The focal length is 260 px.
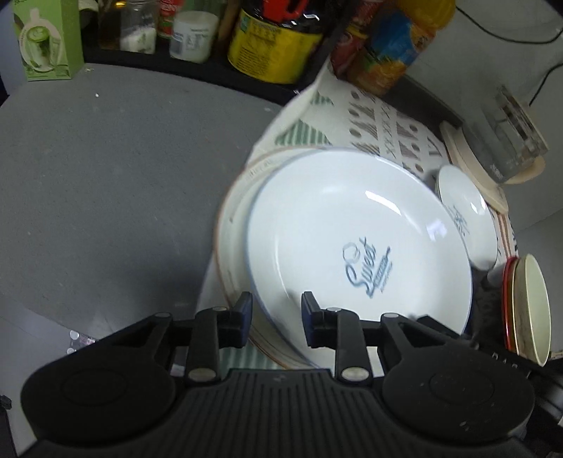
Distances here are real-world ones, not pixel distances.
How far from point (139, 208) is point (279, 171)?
119 mm

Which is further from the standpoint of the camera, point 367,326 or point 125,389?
point 367,326

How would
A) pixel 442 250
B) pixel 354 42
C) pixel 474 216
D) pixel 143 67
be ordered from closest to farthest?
1. pixel 442 250
2. pixel 143 67
3. pixel 354 42
4. pixel 474 216

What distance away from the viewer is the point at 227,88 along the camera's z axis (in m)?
0.277

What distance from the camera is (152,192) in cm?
20.3

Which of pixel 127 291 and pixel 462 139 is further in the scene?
pixel 462 139

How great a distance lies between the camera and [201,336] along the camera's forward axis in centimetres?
7.9

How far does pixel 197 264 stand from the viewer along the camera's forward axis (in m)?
0.196

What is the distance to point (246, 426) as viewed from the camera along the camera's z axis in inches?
1.67

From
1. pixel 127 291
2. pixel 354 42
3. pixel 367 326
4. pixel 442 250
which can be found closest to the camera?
pixel 367 326

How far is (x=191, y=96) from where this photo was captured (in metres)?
0.255

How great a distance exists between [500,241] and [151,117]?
2.046 feet

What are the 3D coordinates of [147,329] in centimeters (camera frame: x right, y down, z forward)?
(-4.8, 3.5, 8.3)

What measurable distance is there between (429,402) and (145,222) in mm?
212

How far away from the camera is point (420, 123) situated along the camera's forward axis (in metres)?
0.394

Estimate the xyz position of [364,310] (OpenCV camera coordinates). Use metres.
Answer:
(0.066, 0.058, 0.189)

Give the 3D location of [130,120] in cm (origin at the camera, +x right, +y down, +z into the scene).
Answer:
(-15.3, -11.7, 21.9)

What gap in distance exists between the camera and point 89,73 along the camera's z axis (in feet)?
0.722

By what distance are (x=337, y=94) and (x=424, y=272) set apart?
0.898 feet

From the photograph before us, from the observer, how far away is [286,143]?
263mm

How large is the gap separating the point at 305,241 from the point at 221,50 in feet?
0.867

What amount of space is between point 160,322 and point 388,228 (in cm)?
20.3

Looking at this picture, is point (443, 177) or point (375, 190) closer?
point (375, 190)
